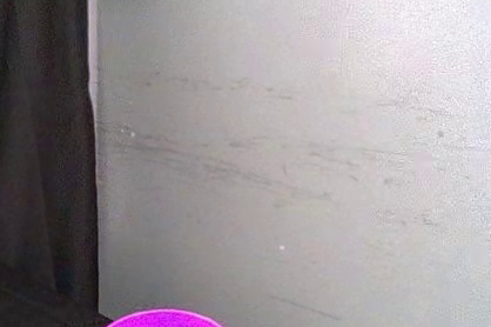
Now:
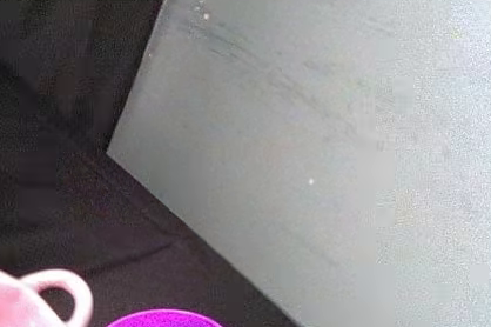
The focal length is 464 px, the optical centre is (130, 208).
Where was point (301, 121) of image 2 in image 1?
[249, 197]
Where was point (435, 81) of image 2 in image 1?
[345, 123]
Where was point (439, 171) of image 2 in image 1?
[390, 200]
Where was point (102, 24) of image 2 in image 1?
[47, 172]
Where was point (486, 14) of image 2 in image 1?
[358, 55]
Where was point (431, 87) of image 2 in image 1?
[345, 129]
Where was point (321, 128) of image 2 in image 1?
[269, 197]
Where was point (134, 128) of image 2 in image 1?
[111, 251]
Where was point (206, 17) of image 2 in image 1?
[132, 135]
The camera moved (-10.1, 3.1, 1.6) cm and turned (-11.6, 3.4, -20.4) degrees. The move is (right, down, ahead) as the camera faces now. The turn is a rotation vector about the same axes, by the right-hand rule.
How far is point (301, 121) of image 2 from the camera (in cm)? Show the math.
Same point in image 1: (249, 197)
Lens distortion: small
Without the rotation = (249, 197) rotated by (11.6, -3.4, 20.4) degrees = (235, 142)
Disparity in x = 235 - 301 = -66 px
Pixels from centre = 235 - 130 = 105 px
Depth = (focal length × move right - pixels from centre × move ahead) / disparity = (464 × (-10.1) - 105 × 1.6) / (-66) = (-4686.4 - 168) / (-66) = -4854.4 / (-66) = 73.6 cm
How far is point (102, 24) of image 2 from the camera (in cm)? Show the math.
Same point in image 1: (47, 172)
Lens distortion: small
Without the rotation = (47, 172) rotated by (11.6, -3.4, 20.4) degrees = (51, 42)
Disparity in x = 51 - 102 = -51 px
Pixels from centre = 51 - 130 = -79 px
Depth = (focal length × move right - pixels from centre × move ahead) / disparity = (464 × (-10.1) - (-79) × 1.6) / (-51) = (-4686.4 - (-126.4)) / (-51) = -4560 / (-51) = 89.4 cm
